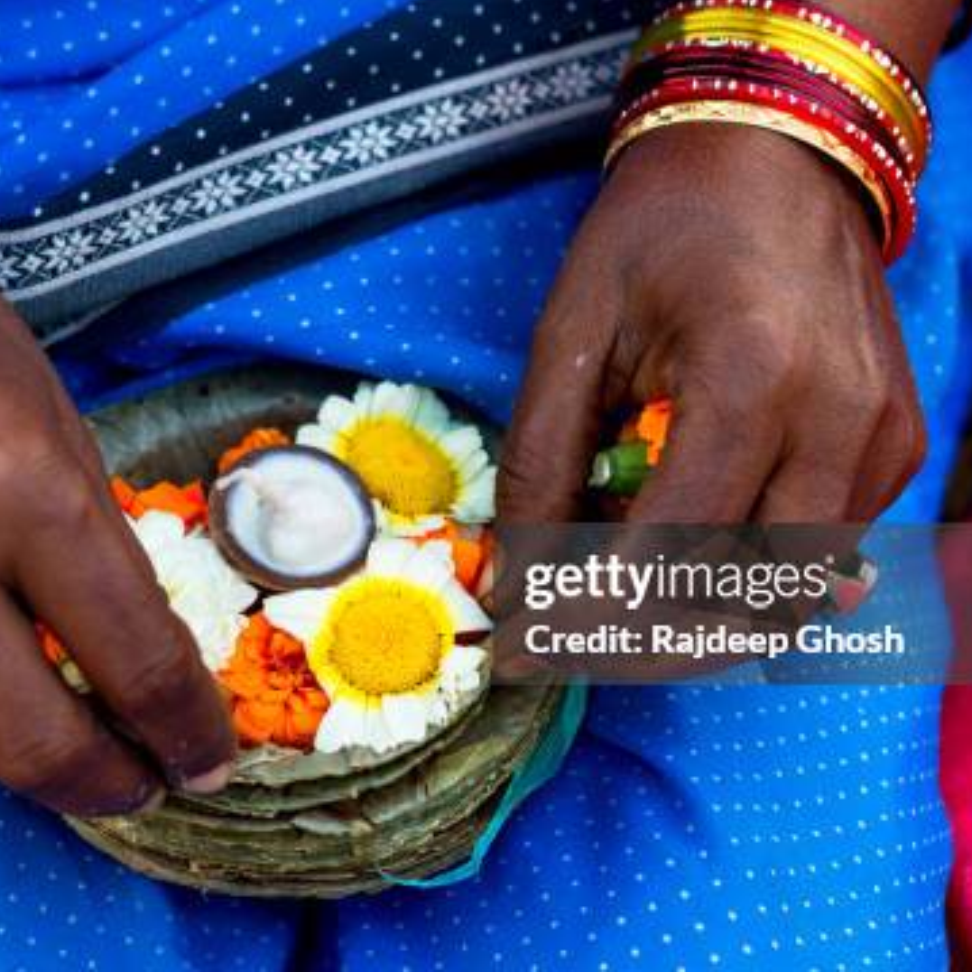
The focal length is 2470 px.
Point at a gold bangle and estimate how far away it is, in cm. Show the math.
Pixel: (802, 50)
Edges: (670, 17), (924, 115)
Apparent span = √((924 - 670)² + (115 - 17)²) = 272 px
Real span ≈ 6.4 cm
Depth = focal length × real span / apparent span = 2470 × 6.4 / 272 = 58.1 cm
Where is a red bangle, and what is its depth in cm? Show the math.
Pixel: (810, 117)
Edges: (675, 79), (916, 204)
Apparent span = √((916 - 675)² + (204 - 79)²) = 271 px
Real span ≈ 6.3 cm
Depth = focal length × real span / apparent span = 2470 × 6.3 / 271 = 57.4 cm
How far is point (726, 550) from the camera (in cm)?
54.5
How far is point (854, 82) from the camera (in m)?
0.574
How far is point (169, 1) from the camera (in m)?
0.607
